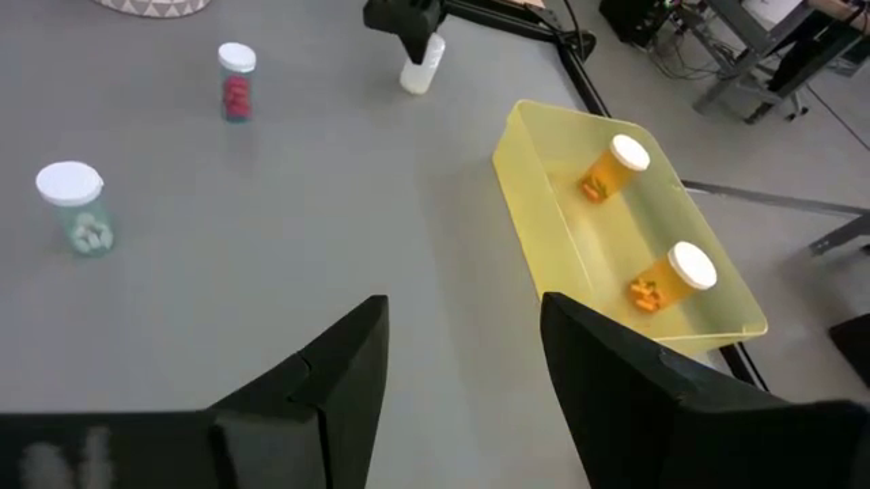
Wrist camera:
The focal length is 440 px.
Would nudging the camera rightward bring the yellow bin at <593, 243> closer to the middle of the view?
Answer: Yes
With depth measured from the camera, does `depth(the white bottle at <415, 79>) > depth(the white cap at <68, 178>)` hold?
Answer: Yes
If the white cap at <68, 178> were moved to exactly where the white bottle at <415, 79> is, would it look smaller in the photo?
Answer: Yes
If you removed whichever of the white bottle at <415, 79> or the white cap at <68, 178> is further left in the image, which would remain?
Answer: The white bottle
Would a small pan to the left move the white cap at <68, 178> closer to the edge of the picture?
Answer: No
